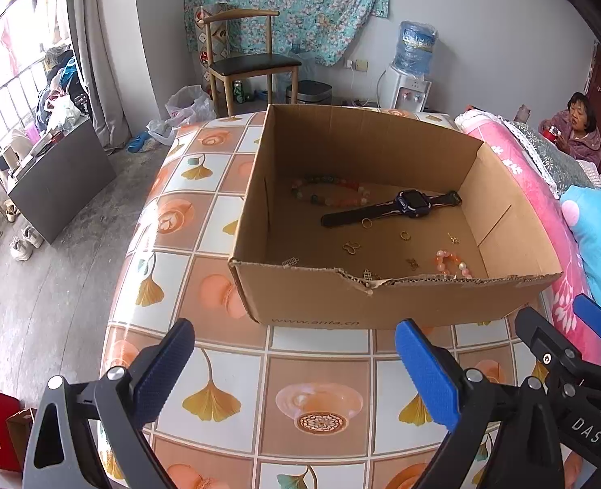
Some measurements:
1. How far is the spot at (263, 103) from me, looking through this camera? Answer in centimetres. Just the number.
151.3
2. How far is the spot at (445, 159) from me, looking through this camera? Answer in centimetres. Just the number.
29.5
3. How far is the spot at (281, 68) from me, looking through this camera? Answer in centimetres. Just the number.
97.3
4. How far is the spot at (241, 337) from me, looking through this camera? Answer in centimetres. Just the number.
21.3
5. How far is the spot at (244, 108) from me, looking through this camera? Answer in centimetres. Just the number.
147.3
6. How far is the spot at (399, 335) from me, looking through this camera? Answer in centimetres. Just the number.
10.5
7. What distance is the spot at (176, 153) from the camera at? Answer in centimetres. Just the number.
39.4
